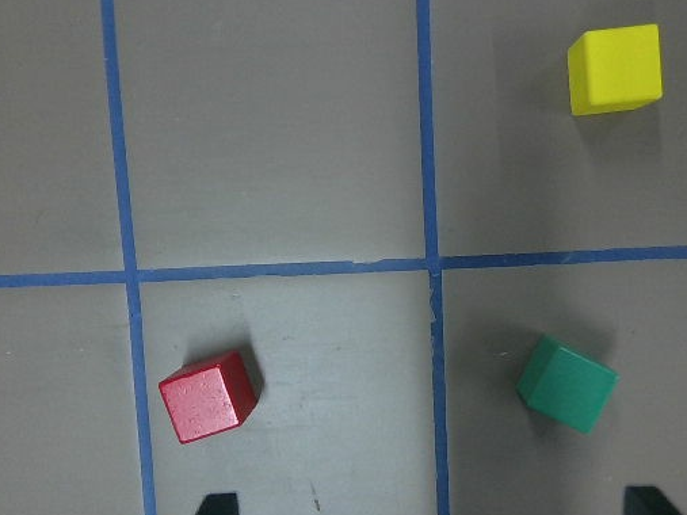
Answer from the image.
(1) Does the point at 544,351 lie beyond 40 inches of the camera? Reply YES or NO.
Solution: NO
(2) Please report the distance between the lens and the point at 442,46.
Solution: roughly 18.9 inches
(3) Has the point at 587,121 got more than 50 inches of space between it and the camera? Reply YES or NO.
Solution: NO
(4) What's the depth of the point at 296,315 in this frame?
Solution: roughly 20.5 inches
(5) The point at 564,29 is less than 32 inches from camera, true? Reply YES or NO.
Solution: YES
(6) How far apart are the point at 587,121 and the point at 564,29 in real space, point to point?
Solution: roughly 2.8 inches
